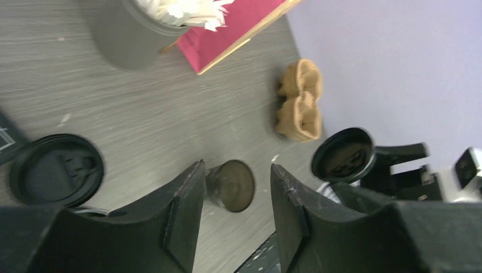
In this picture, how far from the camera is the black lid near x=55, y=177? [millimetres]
281 millimetres
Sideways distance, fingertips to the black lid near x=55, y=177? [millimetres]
212 millimetres to the left
